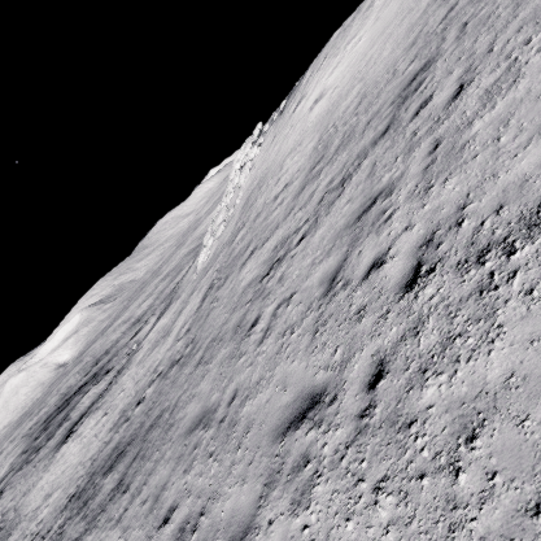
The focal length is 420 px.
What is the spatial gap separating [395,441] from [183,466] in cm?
575

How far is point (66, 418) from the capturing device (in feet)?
133

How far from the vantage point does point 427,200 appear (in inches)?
247

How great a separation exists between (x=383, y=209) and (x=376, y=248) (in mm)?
994

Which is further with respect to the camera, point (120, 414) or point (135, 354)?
point (135, 354)

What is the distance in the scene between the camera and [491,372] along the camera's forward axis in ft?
12.3

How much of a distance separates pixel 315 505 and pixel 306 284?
4.39m

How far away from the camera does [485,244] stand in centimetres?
469

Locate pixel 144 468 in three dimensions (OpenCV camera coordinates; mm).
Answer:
(-3288, 5061, 10843)

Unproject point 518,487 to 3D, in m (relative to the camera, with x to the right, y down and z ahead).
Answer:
(1.63, 1.43, 3.09)

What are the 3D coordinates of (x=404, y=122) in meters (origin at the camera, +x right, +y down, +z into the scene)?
(2.80, -3.18, 8.93)

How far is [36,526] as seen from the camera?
20.2 meters

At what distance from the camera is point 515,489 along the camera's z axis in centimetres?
310

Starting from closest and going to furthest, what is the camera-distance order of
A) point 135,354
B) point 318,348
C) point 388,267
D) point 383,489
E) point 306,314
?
point 383,489
point 388,267
point 318,348
point 306,314
point 135,354

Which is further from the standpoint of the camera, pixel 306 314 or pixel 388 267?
pixel 306 314

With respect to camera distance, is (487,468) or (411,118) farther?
(411,118)

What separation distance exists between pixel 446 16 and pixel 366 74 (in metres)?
3.68

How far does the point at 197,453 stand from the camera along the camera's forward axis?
27.3 feet

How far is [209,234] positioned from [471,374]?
23829 millimetres

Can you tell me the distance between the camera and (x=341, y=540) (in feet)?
13.4

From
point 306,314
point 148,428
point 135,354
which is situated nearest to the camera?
point 306,314

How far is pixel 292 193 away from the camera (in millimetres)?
13898

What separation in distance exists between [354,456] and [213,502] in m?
3.13
